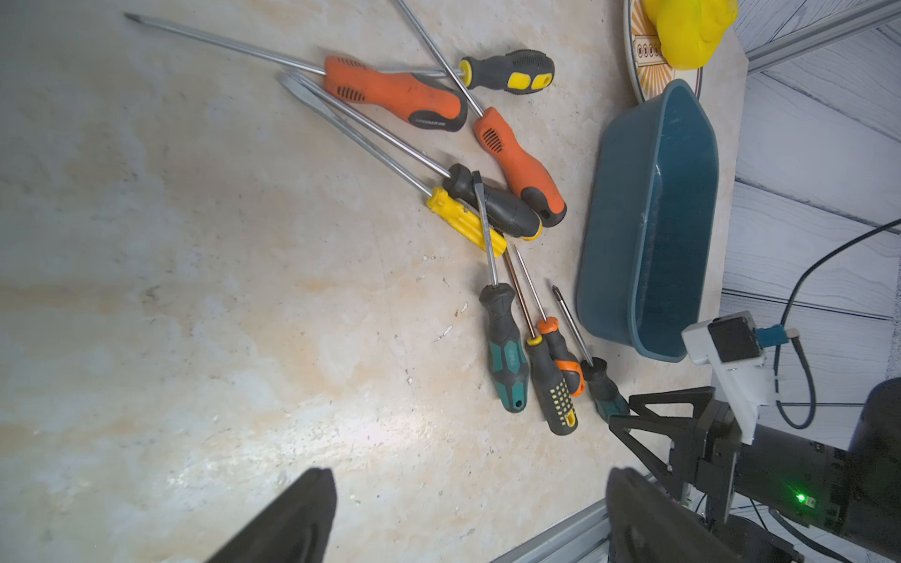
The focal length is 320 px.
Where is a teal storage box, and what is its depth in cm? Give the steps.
Pixel: (636, 219)
Endpoints: (630, 344), (671, 82)
Span in pixels = √((671 - 630)² + (344 - 82)²) = 265 px
Real span ≈ 22.8 cm
Depth = focal length × real span / span in pixels = 320 × 22.8 / 265 = 27.5 cm
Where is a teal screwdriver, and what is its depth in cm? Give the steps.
Pixel: (508, 366)
Endpoints: (473, 171), (517, 412)
Span in pixels = √((517 - 473)² + (412 - 171)²) = 245 px
Real span ≈ 17.1 cm
Depth = focal length × real span / span in pixels = 320 × 17.1 / 245 = 22.3 cm
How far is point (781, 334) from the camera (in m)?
0.241
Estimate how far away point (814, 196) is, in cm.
56.7
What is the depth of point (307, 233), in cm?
17.0
